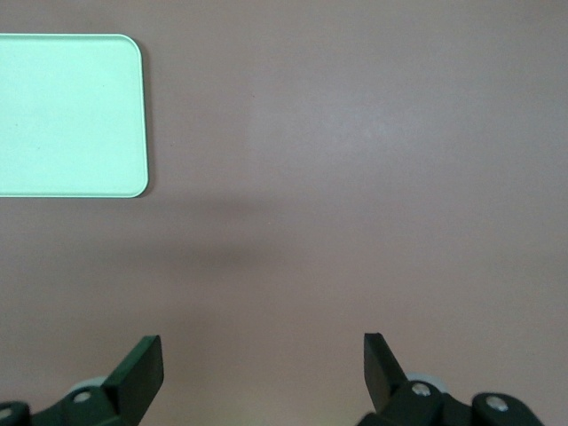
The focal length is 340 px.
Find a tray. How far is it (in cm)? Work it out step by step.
Location: (74, 129)
Opposite edges: (74, 35), (74, 196)
Size in pixels = 196 - 35 = 161 px
Real size: about 26.6 cm
Depth = focal length * real size / size in pixels = 340 * 26.6 / 161 = 56.2 cm
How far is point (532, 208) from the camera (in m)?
0.582
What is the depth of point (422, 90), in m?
0.557
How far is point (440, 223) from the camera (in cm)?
59.0
